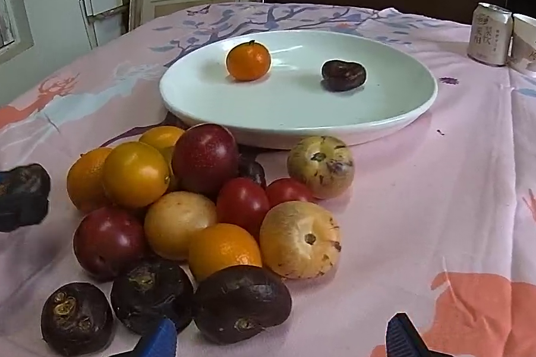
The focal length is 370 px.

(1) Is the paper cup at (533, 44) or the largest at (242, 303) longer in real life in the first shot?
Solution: paper cup
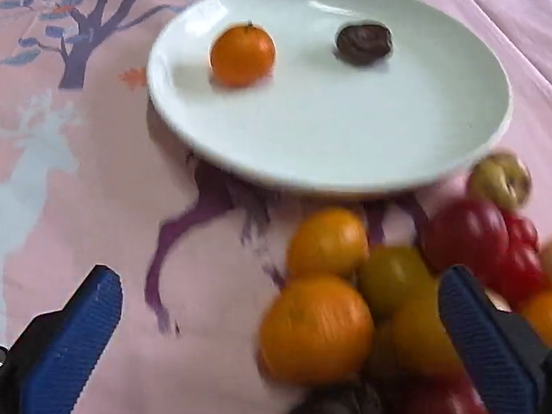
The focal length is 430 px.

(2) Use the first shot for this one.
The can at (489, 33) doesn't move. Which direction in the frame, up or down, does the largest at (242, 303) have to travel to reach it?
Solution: up
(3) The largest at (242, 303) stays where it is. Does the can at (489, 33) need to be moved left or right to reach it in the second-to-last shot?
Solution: left
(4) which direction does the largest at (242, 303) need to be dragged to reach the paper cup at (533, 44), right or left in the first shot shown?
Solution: right
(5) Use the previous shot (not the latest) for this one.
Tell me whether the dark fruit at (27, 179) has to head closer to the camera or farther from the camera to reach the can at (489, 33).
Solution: farther
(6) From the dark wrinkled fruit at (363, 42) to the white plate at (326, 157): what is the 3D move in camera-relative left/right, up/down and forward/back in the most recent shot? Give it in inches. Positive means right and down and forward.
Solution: -1.4, +3.4, -2.3
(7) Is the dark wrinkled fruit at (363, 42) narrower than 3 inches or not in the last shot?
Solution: yes
